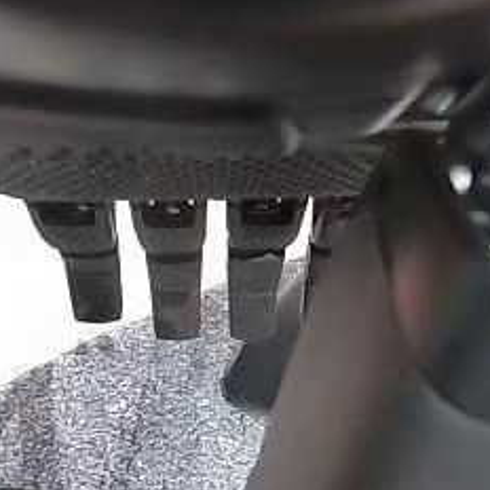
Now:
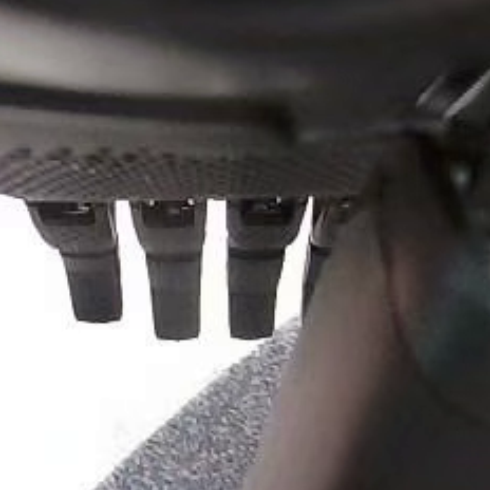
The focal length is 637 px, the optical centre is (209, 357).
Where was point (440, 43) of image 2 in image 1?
on the gripper
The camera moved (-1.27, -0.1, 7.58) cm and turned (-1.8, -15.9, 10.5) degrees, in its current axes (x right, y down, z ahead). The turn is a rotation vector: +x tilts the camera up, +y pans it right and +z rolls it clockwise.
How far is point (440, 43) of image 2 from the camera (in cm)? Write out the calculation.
Same point in image 1: it moves with the camera, so can't triangulate
Depth by eye ~ 5.8 cm
